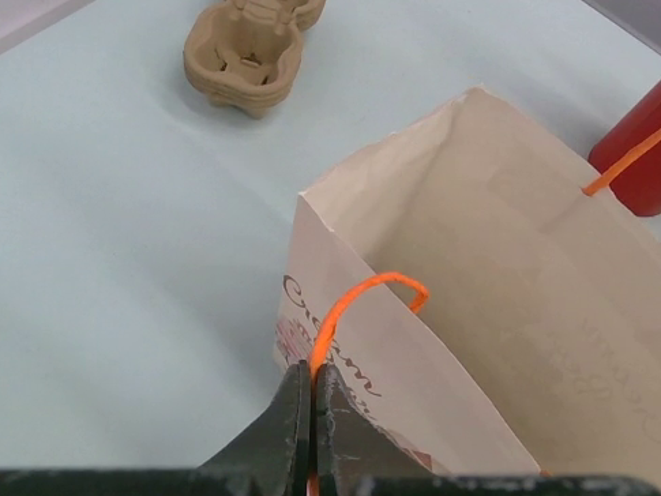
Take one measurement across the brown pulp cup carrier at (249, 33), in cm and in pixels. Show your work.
Physical size ≈ 10.4 cm
Opposite edges: (201, 13), (301, 54)
Apparent size = √((301 − 201)² + (54 − 13)²) = 108 px
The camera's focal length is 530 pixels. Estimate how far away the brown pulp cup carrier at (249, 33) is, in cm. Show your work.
Depth = focal length × physical size / apparent size = 530 × 10.4 / 108 = 51.0 cm
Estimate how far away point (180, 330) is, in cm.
46.1
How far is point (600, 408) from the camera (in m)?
0.304
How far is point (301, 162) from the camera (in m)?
0.541
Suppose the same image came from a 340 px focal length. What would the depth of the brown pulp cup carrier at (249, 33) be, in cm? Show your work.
Depth = focal length × physical size / apparent size = 340 × 10.4 / 108 = 32.7 cm
